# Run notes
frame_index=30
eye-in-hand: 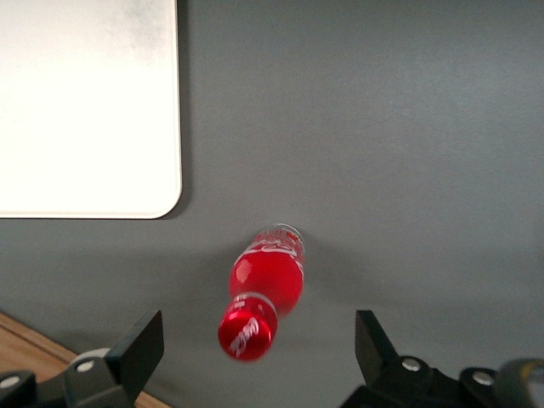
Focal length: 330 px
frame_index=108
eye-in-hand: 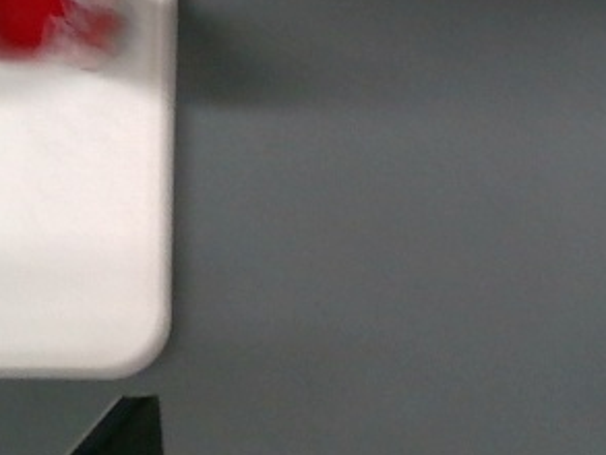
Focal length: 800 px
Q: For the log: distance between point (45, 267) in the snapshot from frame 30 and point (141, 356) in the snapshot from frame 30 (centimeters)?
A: 32.0
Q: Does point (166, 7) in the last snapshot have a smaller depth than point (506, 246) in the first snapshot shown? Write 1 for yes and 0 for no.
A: 0
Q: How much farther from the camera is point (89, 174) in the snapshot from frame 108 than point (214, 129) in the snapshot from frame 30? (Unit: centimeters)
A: 14.9
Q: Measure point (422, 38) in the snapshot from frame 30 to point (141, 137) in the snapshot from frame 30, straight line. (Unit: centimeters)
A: 29.4
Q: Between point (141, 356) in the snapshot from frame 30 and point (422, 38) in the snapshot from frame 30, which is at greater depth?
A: point (422, 38) in the snapshot from frame 30
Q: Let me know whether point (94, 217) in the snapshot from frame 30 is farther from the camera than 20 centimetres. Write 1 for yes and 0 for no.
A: 1
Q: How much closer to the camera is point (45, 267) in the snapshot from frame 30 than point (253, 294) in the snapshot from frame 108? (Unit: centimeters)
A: 12.6
